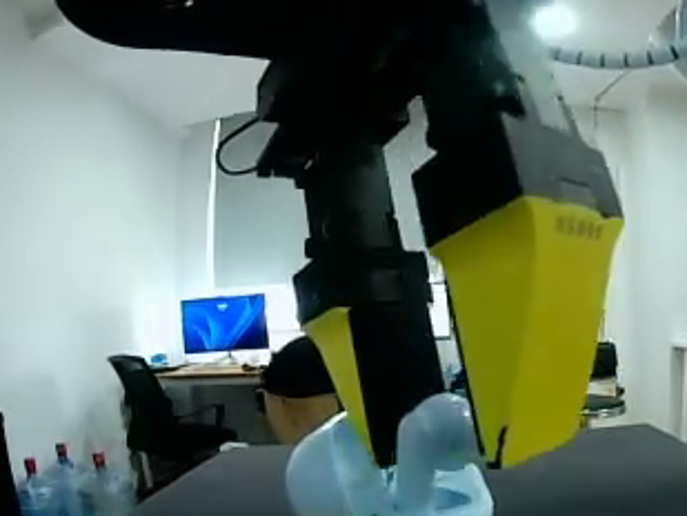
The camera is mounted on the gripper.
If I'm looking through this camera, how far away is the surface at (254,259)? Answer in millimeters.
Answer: Roughly 3178 millimeters
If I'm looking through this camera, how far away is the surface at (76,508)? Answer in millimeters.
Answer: Roughly 1526 millimeters
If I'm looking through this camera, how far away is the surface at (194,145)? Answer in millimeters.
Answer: Roughly 3464 millimeters
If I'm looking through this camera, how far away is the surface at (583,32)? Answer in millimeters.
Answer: Roughly 2184 millimeters
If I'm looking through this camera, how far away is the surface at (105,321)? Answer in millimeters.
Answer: Roughly 2493 millimeters
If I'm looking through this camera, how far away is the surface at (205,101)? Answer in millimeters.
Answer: Roughly 3061 millimeters
